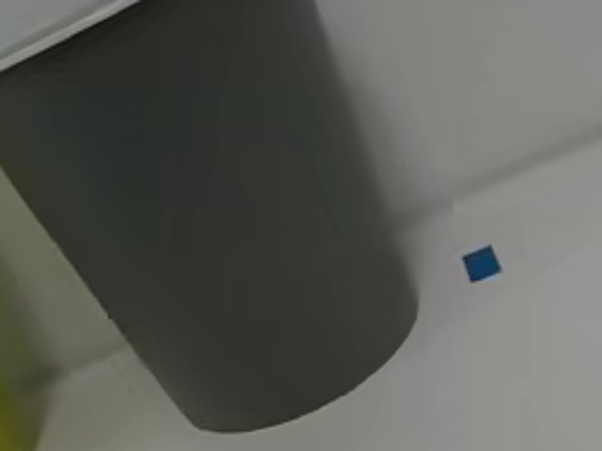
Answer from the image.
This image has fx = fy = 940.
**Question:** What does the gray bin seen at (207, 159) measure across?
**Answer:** Maybe 0.160 m.

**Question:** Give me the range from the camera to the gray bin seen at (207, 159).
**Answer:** I'd estimate 0.435 m.

